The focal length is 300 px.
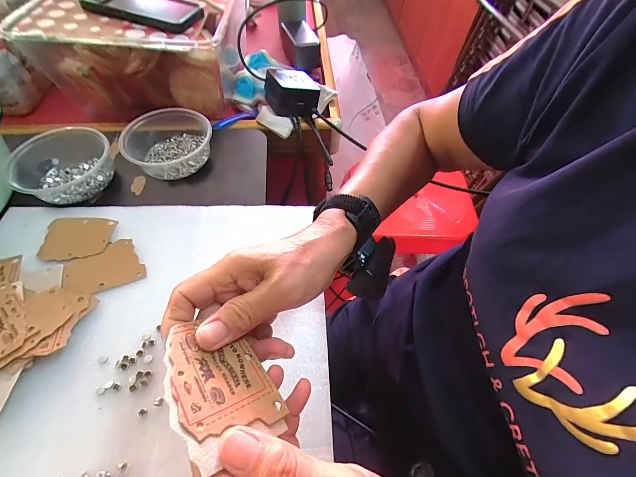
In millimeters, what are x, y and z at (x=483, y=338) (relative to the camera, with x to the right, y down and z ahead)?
(127, 77, 227)

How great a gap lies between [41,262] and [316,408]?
1.062 ft

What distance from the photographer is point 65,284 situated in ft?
0.995

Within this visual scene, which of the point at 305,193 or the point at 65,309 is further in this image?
the point at 305,193

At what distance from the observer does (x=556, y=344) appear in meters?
0.177

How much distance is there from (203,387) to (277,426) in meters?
0.047

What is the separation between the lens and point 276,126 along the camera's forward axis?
49.9 centimetres

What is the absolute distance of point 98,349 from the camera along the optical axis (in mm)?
270

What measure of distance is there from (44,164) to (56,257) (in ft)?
0.634

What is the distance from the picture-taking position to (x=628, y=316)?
14.8cm

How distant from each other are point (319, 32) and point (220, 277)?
77.2cm

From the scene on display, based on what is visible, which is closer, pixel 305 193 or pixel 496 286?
pixel 496 286

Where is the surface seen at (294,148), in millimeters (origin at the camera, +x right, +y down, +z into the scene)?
(-43, -165, 540)

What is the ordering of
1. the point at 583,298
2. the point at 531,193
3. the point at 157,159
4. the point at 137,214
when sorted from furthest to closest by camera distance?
1. the point at 157,159
2. the point at 137,214
3. the point at 531,193
4. the point at 583,298

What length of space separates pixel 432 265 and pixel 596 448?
23.3 cm

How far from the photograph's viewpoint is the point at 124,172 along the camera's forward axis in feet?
1.337

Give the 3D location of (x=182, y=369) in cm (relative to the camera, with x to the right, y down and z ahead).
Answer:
(-7.6, 7.4, 16.7)

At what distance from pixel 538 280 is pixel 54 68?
2.263ft

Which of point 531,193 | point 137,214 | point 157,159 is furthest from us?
point 157,159

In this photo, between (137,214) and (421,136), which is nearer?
(421,136)

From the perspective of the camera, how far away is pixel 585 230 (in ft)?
0.536

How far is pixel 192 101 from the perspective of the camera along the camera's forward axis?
0.501m

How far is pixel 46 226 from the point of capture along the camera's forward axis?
345 mm
